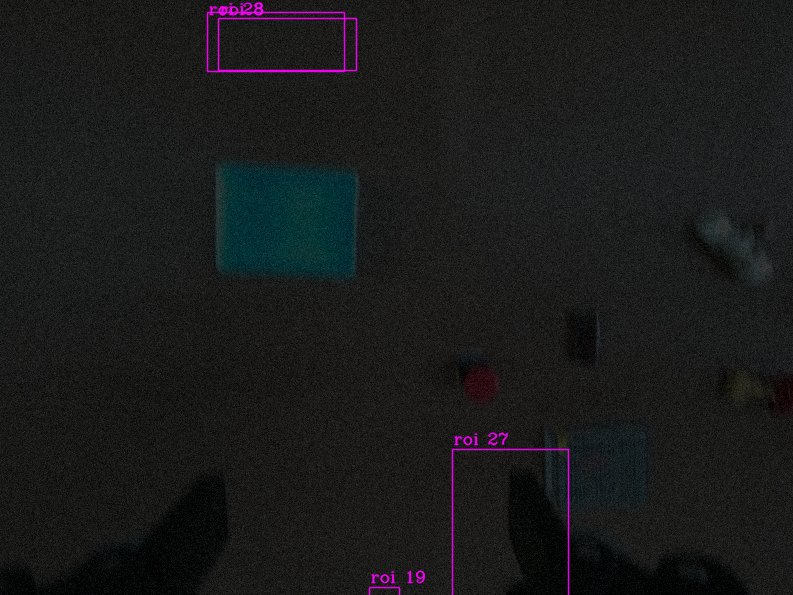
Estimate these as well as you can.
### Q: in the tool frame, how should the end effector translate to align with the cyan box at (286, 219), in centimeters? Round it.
12 left / 12 up

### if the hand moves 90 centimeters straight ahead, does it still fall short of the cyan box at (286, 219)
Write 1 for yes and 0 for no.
0

